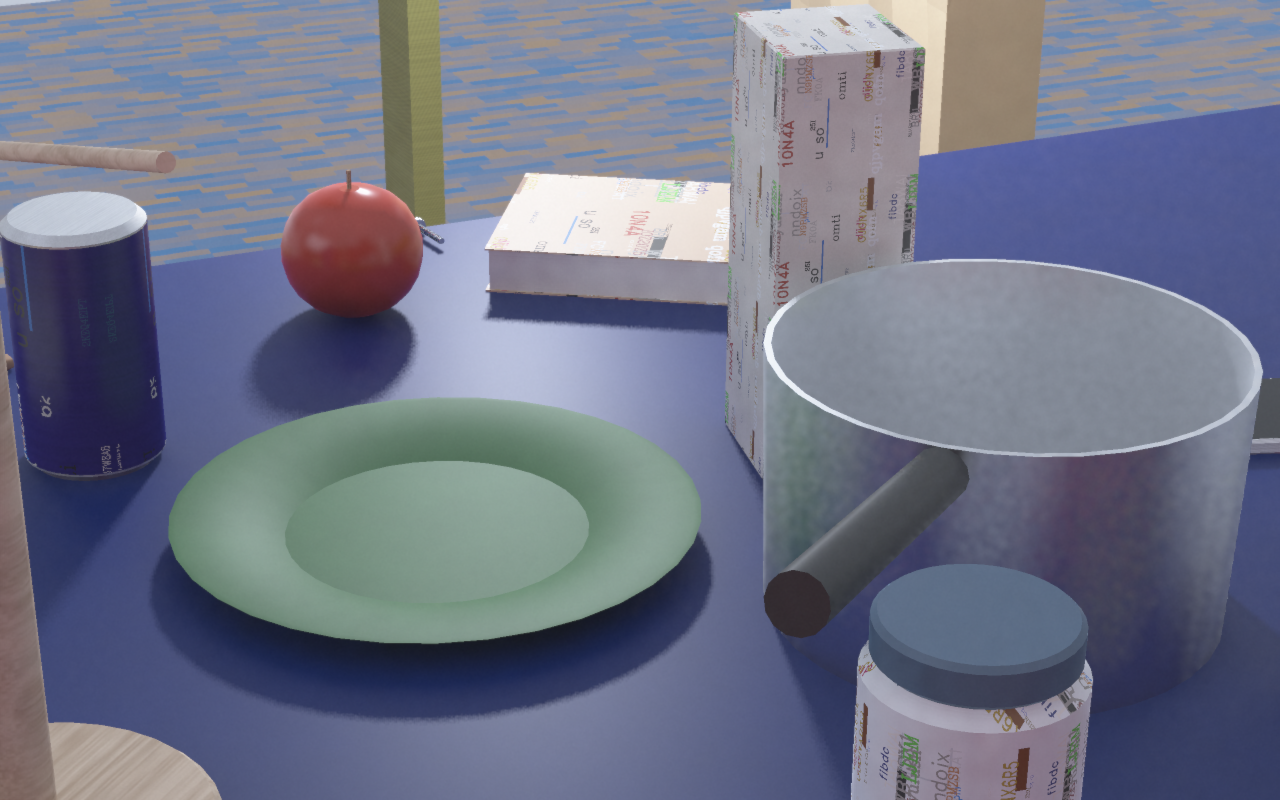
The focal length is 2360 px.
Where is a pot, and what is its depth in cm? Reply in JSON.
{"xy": [1010, 510], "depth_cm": 87.9}
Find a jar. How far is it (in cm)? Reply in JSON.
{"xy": [972, 689], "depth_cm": 68.8}
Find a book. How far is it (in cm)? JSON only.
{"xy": [613, 239], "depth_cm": 131.8}
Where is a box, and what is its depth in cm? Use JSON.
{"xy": [813, 172], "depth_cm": 103.5}
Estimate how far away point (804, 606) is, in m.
0.727
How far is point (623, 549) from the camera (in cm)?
102.0
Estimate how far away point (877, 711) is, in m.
0.709
